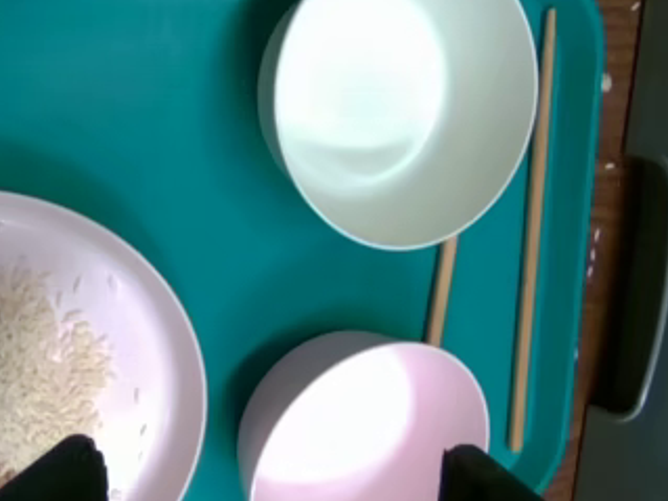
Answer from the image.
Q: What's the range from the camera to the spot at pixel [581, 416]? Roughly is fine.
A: Maybe 43 cm.
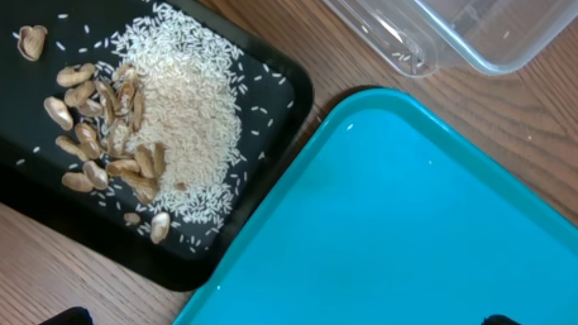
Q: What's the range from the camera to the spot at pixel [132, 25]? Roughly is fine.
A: Maybe 30 cm.
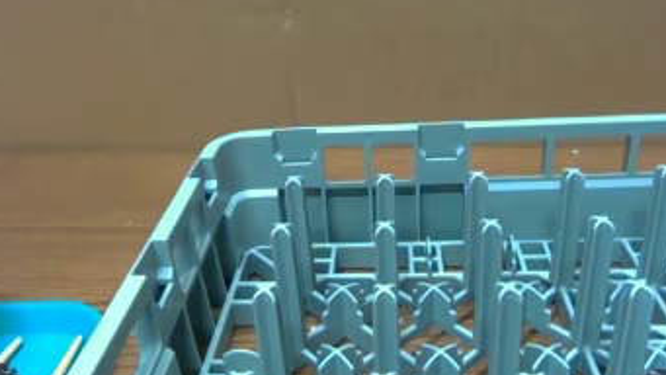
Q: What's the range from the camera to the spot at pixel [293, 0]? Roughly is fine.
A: Maybe 58 cm.
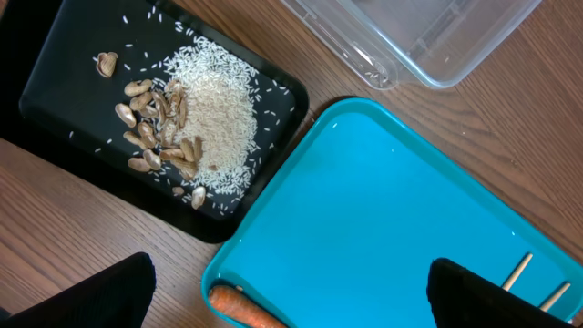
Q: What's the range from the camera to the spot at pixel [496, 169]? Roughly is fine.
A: Maybe 34 cm.
